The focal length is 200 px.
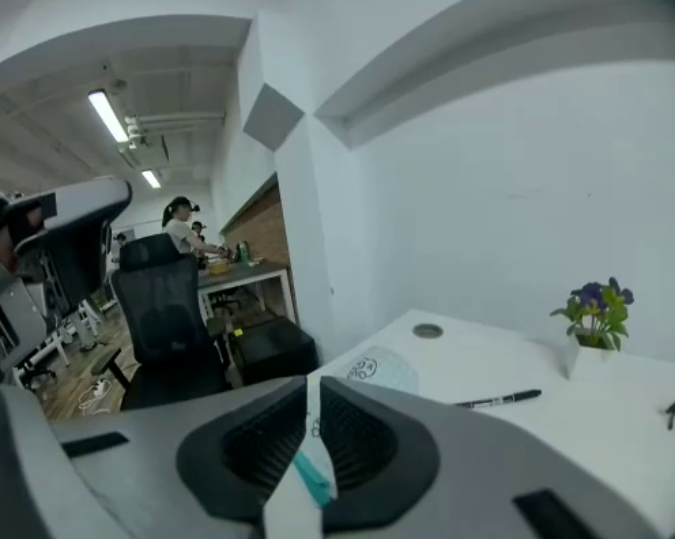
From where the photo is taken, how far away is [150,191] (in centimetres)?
410.6

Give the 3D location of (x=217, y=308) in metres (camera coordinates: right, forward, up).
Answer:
(-2.045, 3.104, -0.667)

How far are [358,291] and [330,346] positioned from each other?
0.299 metres

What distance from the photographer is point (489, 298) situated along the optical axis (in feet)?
1.701

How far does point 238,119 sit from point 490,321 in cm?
255.6

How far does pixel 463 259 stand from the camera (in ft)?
1.859

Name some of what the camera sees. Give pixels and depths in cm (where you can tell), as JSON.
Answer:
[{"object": "black office chair", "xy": [166, 308], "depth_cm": 92.0}, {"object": "white desk", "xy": [579, 433]}, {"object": "pencil pouch", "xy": [376, 366]}, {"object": "potted plant", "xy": [594, 317]}]

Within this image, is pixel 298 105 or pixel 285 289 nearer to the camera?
pixel 298 105

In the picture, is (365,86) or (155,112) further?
(155,112)

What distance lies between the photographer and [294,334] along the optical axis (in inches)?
42.11

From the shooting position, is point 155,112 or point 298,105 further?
point 155,112

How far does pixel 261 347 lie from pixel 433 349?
2.771ft

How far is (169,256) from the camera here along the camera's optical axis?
94.9 cm

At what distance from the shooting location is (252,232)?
8.400 feet

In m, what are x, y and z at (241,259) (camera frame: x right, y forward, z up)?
(-1.248, 2.493, 0.138)

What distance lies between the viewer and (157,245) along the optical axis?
909 millimetres

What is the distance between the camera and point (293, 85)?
65.8 cm

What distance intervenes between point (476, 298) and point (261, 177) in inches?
61.30
